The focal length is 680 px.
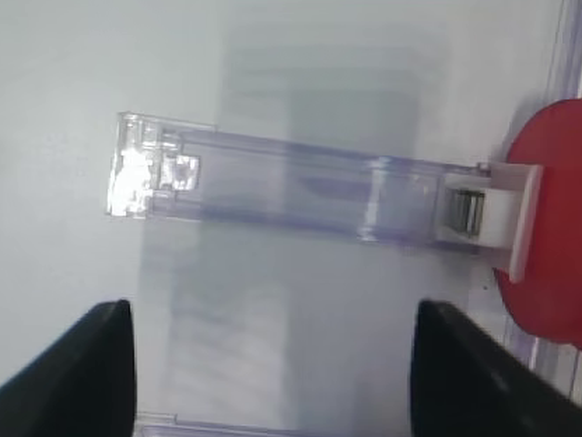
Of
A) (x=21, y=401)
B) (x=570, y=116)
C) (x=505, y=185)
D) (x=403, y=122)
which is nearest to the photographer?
(x=21, y=401)

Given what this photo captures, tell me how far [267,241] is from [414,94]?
8.1 centimetres

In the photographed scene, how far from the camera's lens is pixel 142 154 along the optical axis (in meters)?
0.256

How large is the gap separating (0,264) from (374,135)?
15.0 centimetres

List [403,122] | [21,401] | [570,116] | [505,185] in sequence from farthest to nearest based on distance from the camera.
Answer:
1. [403,122]
2. [505,185]
3. [570,116]
4. [21,401]

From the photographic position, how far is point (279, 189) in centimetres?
26.5

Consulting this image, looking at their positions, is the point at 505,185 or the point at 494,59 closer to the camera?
the point at 505,185

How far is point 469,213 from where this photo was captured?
0.244m

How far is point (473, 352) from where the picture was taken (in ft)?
0.322

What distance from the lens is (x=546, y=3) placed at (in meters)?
0.267

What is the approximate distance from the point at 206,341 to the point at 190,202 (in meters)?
0.055

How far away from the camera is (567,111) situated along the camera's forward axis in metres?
0.223

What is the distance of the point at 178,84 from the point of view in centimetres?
25.4

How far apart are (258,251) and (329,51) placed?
8.2 centimetres

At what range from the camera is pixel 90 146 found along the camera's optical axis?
254 millimetres

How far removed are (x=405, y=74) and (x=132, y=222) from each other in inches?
4.70

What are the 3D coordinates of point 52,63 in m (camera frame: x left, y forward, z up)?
(0.088, 0.248, 0.057)

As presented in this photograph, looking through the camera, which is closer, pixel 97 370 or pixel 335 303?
pixel 97 370

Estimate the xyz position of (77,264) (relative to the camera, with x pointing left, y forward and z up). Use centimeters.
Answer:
(8.1, 25.9, -1.7)

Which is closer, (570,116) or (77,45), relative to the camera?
(570,116)

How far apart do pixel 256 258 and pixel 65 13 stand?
117 mm

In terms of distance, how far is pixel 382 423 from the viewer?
0.284 meters

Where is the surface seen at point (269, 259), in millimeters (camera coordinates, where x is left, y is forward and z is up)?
(9, 269, -16)
